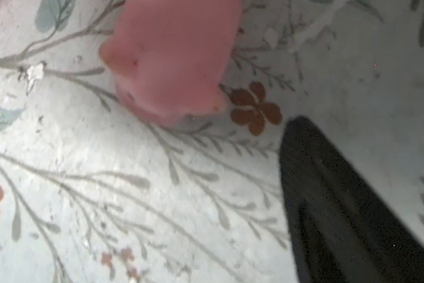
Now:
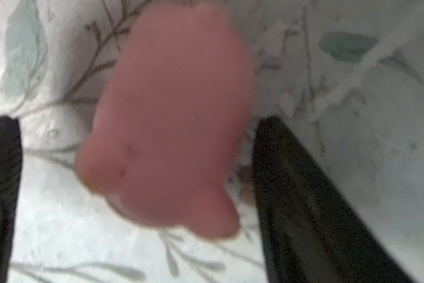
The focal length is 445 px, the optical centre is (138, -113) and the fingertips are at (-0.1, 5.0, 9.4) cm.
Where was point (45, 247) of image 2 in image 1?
[67, 157]
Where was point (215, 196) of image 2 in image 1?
[208, 85]
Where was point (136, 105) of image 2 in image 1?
[147, 12]
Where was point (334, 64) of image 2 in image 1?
[310, 5]
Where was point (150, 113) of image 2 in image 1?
[158, 19]
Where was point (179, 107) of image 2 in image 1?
[181, 14]
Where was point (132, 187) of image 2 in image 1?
[142, 75]
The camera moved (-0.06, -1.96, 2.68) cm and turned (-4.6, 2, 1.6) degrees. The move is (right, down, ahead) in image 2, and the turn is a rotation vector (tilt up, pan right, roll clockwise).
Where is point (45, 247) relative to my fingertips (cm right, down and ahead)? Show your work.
Match in image 1: (67, 157)
Lens distortion: small
Corrected for the turn = (67, 157) rotated by (4.6, -2, -1.6) degrees = (61, 114)
Shift in y = 114 − 247 = -133 px
Pixels from centre = 114 − (-113) = 227 px
Depth = (focal length × move down − pixels from centre × move ahead) ÷ shift = (445 × (-1.96) − 227 × 2.68) ÷ (-133) = (-872.2 − 608.36) ÷ (-133) = -1480.56 ÷ (-133) = 11.1 cm
Right of the camera ≈ -2.3 cm
Down from the camera ≈ 8.4 cm
Offset = (right, down, depth) − fingertips = (-2.3, 8.4, 11.1) − (-0.1, 5.0, 9.4) = (-2.2, 3.4, 1.7) cm
Between the fingers? no
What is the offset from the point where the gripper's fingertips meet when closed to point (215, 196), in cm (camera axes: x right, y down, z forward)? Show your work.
Match in image 1: (208, 85)
Lens distortion: small
Corrected for the turn = (208, 85) rotated by (4.6, -2, -1.6) degrees = (195, 41)
Shift in y = 41 − 196 = -155 px
Pixels from centre = 41 − (-113) = 154 px
Depth = (focal length × move down − pixels from centre × move ahead) ÷ shift = (445 × (-1.96) − 154 × 2.68) ÷ (-155) = (-872.2 − 412.72) ÷ (-155) = -1284.92 ÷ (-155) = 8.3 cm
Right of the camera ≈ 1.4 cm
Down from the camera ≈ 5.4 cm
Offset = (right, down, depth) − fingertips = (1.4, 5.4, 8.3) − (-0.1, 5.0, 9.4) = (1.5, 0.4, -1.1) cm
Between the fingers? yes
